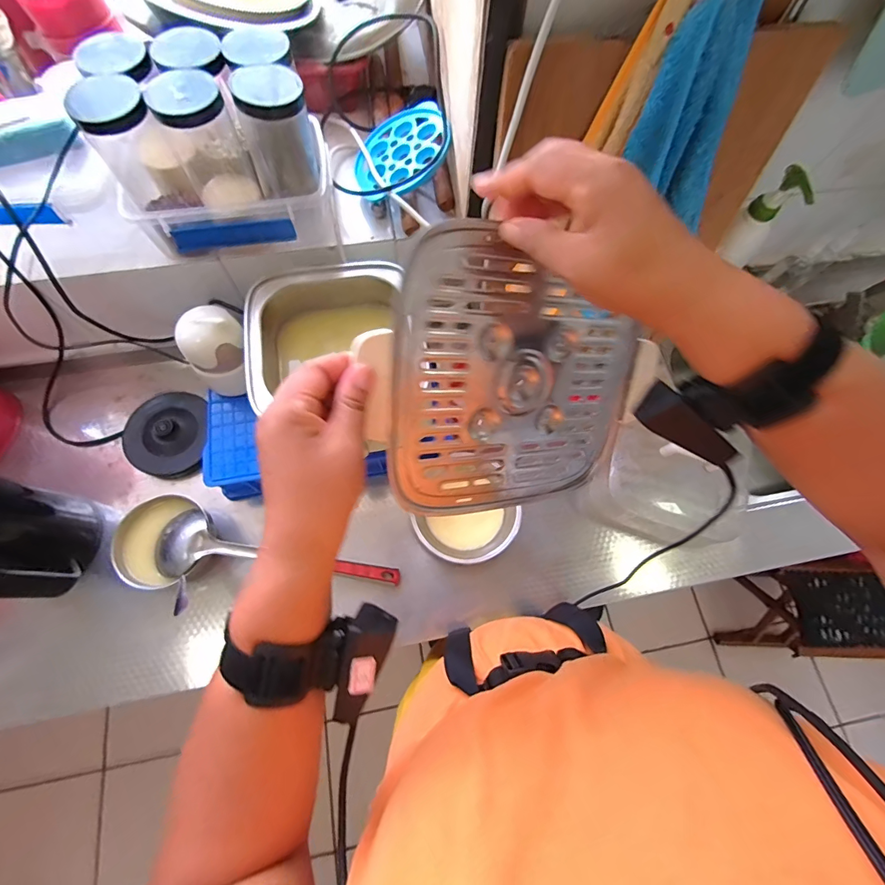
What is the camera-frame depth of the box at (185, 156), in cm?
50.4
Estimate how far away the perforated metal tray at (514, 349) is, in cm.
34.3
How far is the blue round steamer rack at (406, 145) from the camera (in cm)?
58.6
